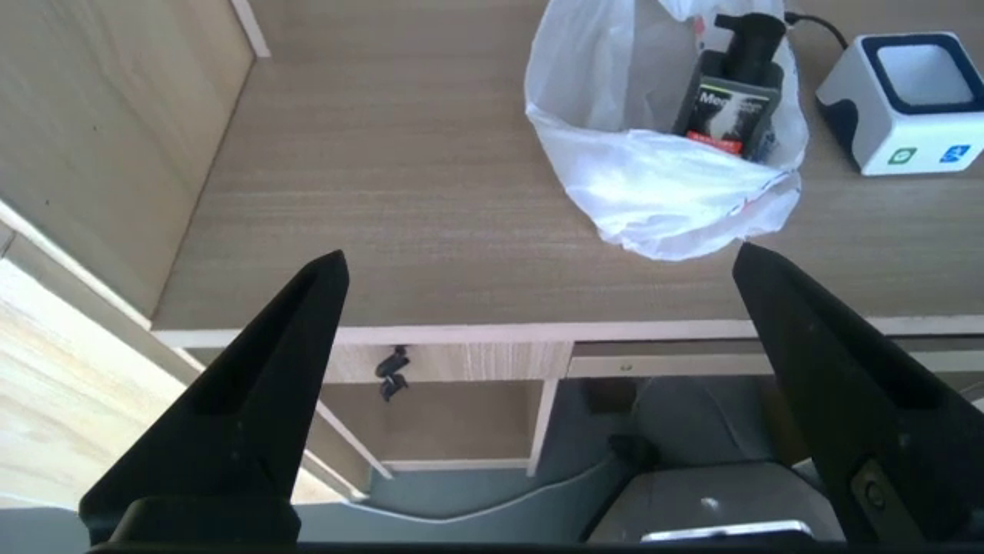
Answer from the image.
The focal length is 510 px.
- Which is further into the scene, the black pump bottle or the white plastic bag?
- the white plastic bag
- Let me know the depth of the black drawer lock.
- ~0.409 m
